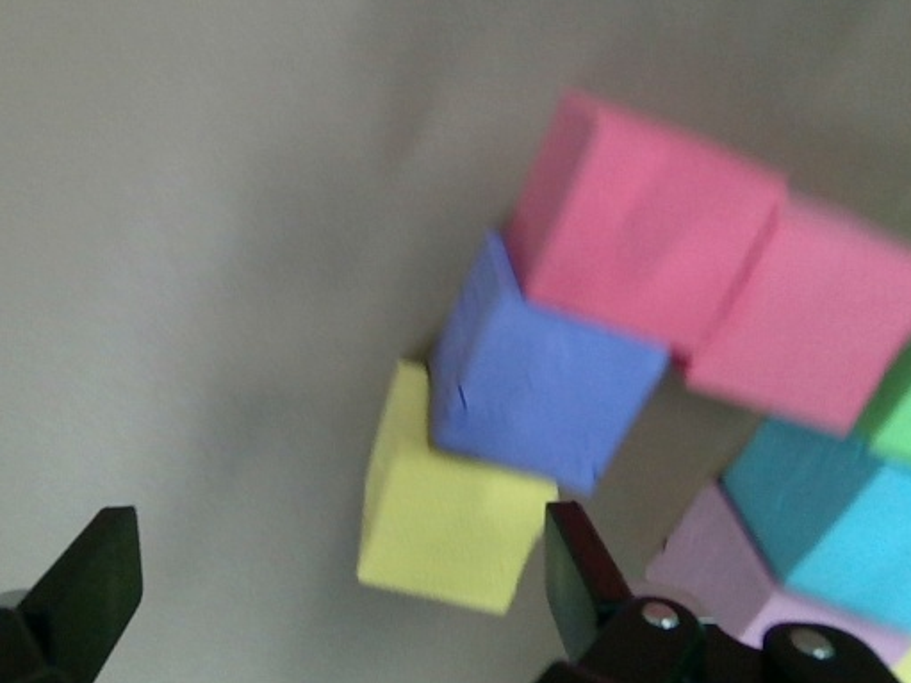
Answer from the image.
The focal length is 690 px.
### Forward gap along the gripper's pointing direction between gripper tips and the purple block at pixel x=541, y=389?
About 5.8cm

### Is the robot's tool lined up with the red block at pixel x=640, y=222, allowing 5cm of error? Write 1 for yes and 0 for no.
0

### How much up or down, in tool terms, separates the jaws' aim from the yellow block at pixel x=450, y=523?
Down: 4.0cm

### If the gripper were to line up with the yellow block at pixel x=450, y=523, would it shift left or right?
Right

### I'm aiming for the purple block at pixel x=541, y=389: left or right from here?
Right

### What distance separates the yellow block at pixel x=450, y=523 from the camera?
About 23.7cm

### How far is it, along the gripper's heading, from the fingertips to the red block at pixel x=640, y=222?
About 4.1cm

